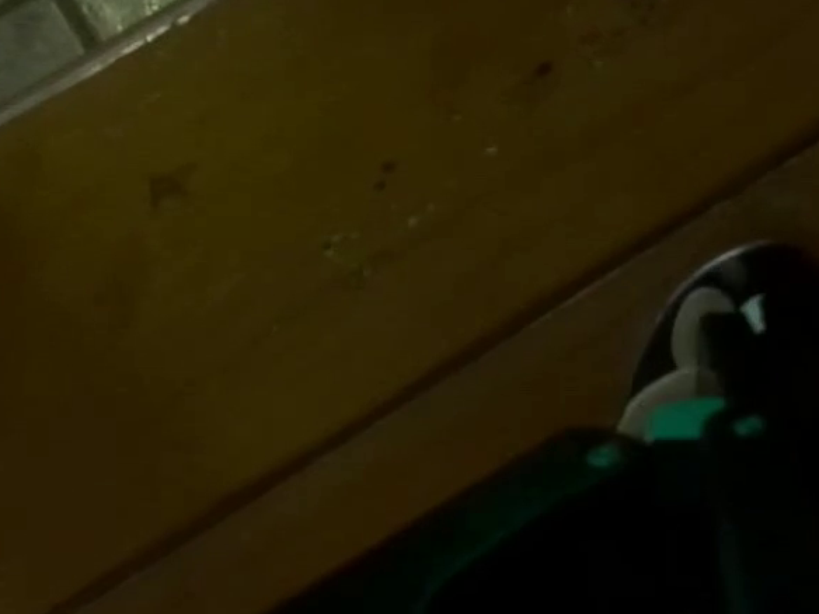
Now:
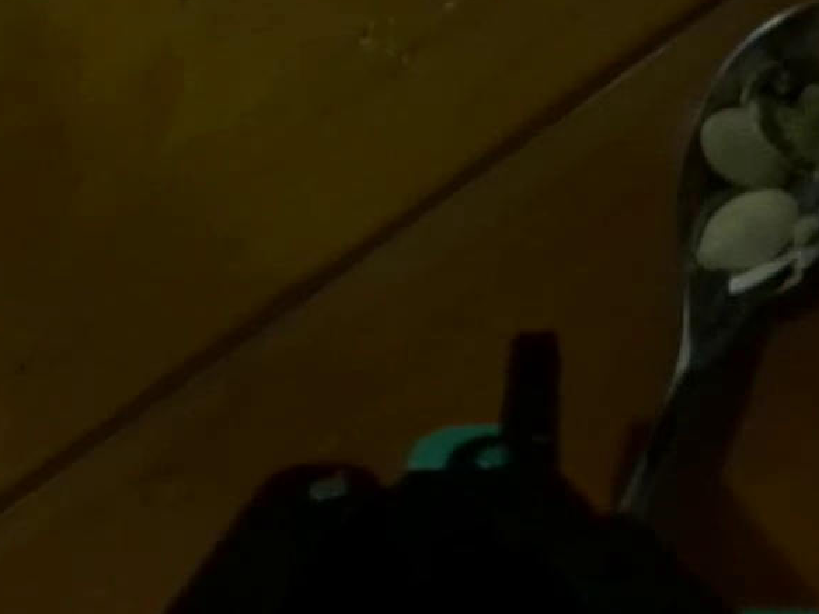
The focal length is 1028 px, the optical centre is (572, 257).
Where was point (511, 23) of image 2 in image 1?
[471, 240]
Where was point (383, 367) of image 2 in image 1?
[323, 576]
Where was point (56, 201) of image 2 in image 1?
[10, 393]
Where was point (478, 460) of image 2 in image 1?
on the gripper
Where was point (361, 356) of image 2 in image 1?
[301, 563]
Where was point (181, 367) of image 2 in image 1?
[118, 568]
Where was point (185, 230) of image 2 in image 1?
[136, 428]
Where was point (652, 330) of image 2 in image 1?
hidden
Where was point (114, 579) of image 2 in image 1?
out of view
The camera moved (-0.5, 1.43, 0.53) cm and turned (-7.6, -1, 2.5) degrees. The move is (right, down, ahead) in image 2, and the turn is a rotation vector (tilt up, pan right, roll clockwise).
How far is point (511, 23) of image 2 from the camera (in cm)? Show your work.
In image 1: (471, 240)
Lens distortion: small
With the camera's turn undone = (471, 240) rotated by (7.6, 1, -2.5) degrees = (484, 107)
Parallax in y = 107 - 23 = 84 px
Pixels from centre = 107 - 257 = -150 px
Depth = (focal length × move down - pixels from centre × move ahead) / parallax = (1028 × 1.43 - (-150) × 0.53) / 84 = (1470.04 - (-79.5)) / 84 = 1549.54 / 84 = 18.4 cm
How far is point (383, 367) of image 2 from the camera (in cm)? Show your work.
In image 1: (323, 576)
Lens distortion: small
With the camera's turn undone = (323, 576) rotated by (7.6, 1, -2.5) degrees = (360, 440)
Parallax in y = 440 - 367 = 73 px
Pixels from centre = 440 - 257 = 183 px
Depth = (focal length × move down - pixels from centre × move ahead) / parallax = (1028 × 1.43 - 183 × 0.53) / 73 = (1470.04 - 96.99) / 73 = 1373.05 / 73 = 18.8 cm
